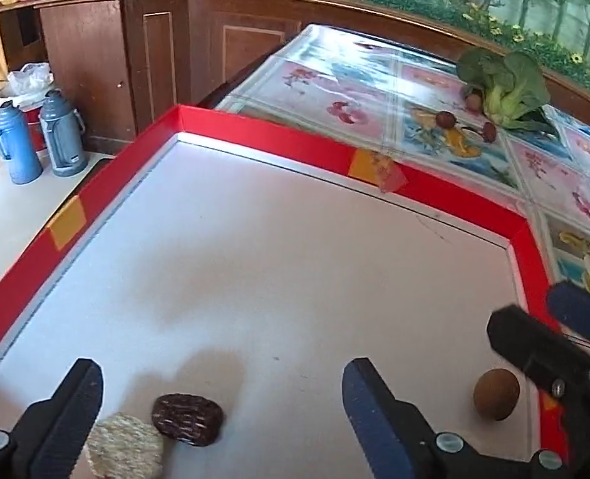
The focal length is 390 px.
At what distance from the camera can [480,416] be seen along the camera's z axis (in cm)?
15.6

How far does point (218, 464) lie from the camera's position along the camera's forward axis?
120 mm

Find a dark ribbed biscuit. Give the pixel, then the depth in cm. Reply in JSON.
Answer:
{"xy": [188, 419], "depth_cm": 11.8}

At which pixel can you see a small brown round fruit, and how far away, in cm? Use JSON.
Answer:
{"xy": [498, 394], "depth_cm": 14.7}

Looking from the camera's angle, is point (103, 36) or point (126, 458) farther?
point (103, 36)

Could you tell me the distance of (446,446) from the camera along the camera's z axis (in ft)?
0.236

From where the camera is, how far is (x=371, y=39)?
2.002 feet

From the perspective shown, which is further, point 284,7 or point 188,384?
point 284,7

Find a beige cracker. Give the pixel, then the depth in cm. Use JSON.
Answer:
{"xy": [125, 454], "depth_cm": 10.2}

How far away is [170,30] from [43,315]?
139.6 centimetres

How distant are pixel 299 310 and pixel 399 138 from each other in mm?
233

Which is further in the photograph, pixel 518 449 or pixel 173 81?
pixel 173 81

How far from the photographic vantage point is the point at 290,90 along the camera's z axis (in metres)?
0.371

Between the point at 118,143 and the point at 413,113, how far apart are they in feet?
4.644

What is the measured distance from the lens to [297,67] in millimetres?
425

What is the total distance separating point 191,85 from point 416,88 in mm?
1197

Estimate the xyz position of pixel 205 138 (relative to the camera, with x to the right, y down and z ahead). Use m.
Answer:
(-0.061, -0.072, 0.258)

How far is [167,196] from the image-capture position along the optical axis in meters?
0.217

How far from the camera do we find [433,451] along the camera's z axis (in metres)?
0.071

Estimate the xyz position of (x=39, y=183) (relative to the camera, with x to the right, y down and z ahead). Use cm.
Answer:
(-106.6, -26.0, 136.1)
